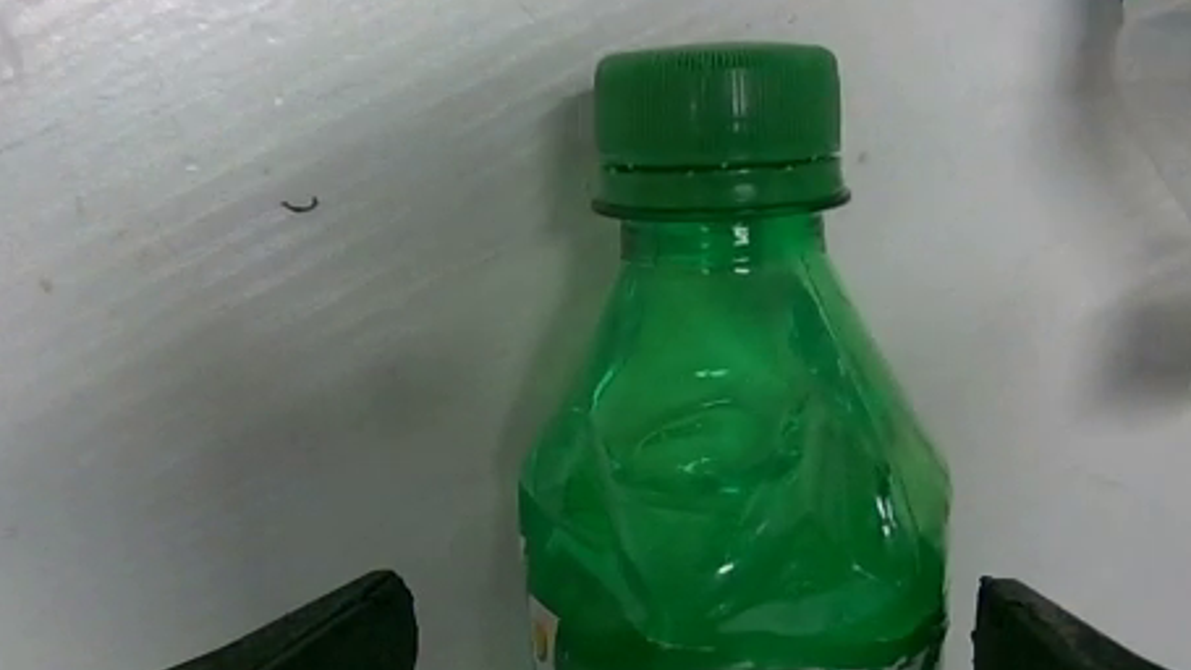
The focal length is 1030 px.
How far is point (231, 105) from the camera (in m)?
0.132
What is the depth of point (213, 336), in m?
0.143
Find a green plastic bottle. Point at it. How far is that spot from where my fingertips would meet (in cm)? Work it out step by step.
Where the fingertips would meet: pixel (689, 599), depth ≈ 14.9 cm
Green plastic bottle: pixel (736, 485), depth ≈ 12.4 cm
Forward = object depth - fingertip depth = 12.4 - 14.9 = -2.5 cm
Right of the fingertips ≈ 0.7 cm
Down from the fingertips ≈ -1.7 cm
Distance = √(forward² + right² + down²) = √((-2.5)² + 0.7² + (-1.7)²) = 3.1 cm
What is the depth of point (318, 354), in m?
0.148
